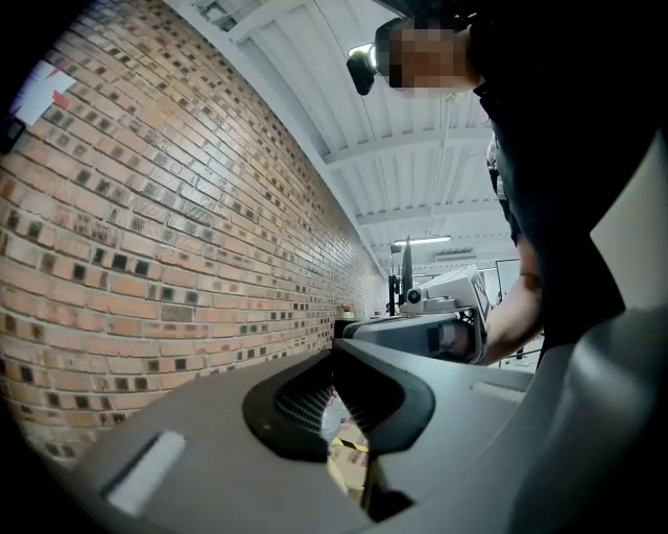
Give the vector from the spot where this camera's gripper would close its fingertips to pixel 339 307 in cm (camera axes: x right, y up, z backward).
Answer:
(5.3, -44.0, -167.8)

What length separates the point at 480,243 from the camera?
3.354 metres

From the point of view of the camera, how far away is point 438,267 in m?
3.980

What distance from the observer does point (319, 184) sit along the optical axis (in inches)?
60.51

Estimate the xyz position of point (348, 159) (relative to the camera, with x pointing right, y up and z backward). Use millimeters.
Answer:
(165, 1286, -1701)

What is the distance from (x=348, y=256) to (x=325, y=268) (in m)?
0.806

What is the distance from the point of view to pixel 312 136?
1511 mm

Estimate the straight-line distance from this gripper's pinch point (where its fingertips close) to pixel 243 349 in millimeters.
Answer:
744

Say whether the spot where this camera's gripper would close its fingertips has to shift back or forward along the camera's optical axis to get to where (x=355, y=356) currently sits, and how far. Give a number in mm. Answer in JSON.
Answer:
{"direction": "back", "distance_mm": 24}

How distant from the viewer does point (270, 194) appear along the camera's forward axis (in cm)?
87.0

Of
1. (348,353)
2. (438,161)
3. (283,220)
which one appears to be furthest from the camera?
(438,161)

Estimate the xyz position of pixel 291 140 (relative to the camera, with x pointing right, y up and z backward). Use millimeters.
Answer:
(-352, 1030, -1079)

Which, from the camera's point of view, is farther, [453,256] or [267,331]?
[453,256]

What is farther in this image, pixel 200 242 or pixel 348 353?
pixel 200 242

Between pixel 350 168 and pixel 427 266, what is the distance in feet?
11.310

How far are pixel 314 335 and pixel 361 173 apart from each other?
219.0 centimetres

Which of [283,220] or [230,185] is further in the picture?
[283,220]

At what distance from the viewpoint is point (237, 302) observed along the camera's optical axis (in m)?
0.628

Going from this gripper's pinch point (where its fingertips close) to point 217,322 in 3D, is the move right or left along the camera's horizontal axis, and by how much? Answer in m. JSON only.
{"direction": "left", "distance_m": 0.476}

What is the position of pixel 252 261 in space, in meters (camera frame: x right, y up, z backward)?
(-0.407, 0.017, -0.727)

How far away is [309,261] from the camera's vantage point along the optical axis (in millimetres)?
1246

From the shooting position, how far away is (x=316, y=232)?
140.3 centimetres

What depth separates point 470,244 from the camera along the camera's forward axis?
344.0cm

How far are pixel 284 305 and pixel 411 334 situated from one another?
91.8 centimetres

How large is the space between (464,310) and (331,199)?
1.890 m

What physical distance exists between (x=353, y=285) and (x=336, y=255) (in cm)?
73.7

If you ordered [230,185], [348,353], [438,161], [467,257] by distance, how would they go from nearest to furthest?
[348,353], [230,185], [438,161], [467,257]
